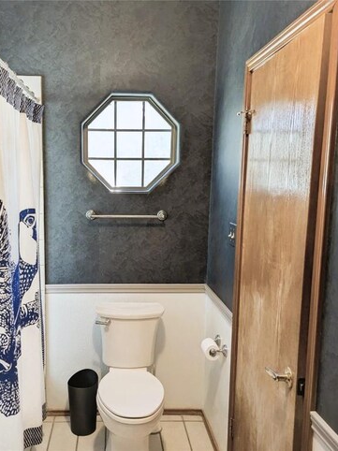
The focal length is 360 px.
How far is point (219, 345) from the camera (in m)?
1.961
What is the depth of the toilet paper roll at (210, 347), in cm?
193.8
